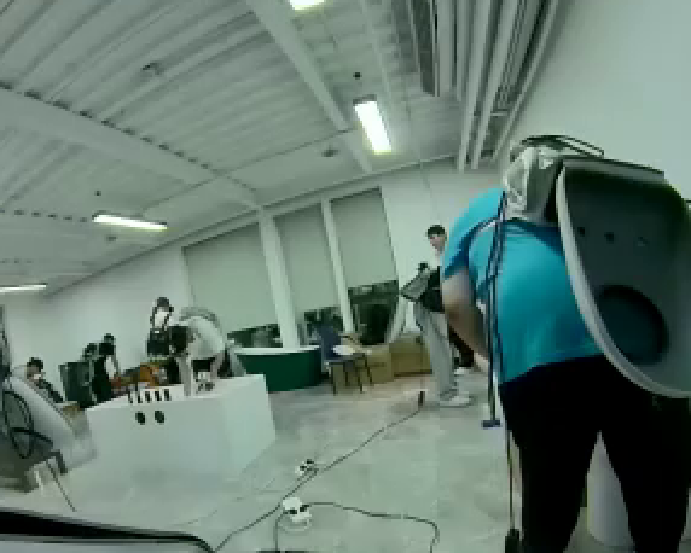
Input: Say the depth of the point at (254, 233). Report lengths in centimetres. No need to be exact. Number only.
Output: 507
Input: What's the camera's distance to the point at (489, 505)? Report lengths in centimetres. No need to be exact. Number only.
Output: 140
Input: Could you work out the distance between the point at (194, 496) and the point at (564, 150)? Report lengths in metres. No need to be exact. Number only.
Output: 2.33
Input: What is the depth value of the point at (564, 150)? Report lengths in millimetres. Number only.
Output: 722
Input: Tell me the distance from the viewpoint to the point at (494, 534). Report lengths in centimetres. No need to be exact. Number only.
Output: 118
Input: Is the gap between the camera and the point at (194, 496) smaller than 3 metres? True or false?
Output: True.
